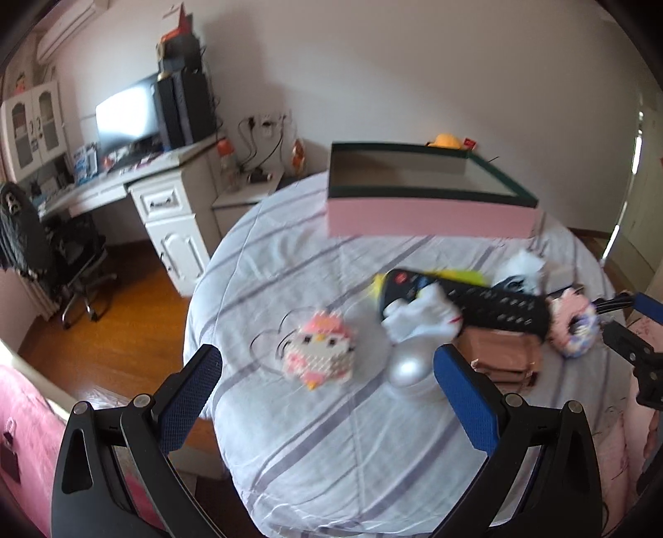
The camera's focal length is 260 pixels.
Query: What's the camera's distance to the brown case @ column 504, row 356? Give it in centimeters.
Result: The depth is 11.5 cm.
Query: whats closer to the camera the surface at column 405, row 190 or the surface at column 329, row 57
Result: Going with the surface at column 405, row 190.
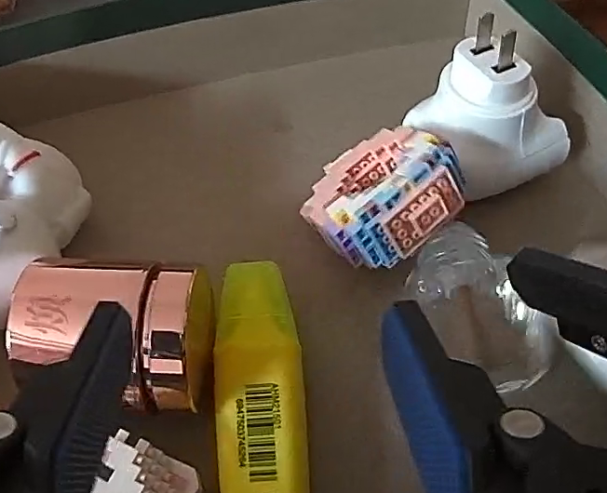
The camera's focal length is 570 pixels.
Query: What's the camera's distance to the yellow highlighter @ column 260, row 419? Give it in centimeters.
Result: The depth is 15.7 cm.
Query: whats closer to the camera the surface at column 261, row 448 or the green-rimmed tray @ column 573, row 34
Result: Going with the surface at column 261, row 448.
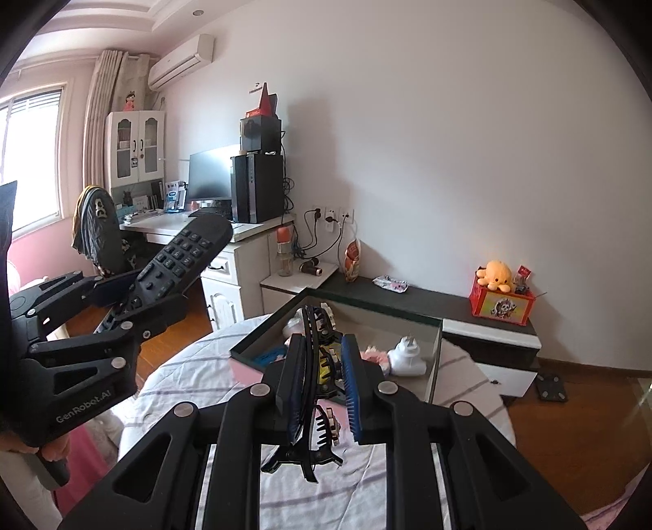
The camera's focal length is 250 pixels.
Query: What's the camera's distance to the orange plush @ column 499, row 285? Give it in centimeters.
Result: The depth is 96.9 cm.
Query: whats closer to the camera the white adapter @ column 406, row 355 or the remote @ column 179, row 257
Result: Going with the remote.
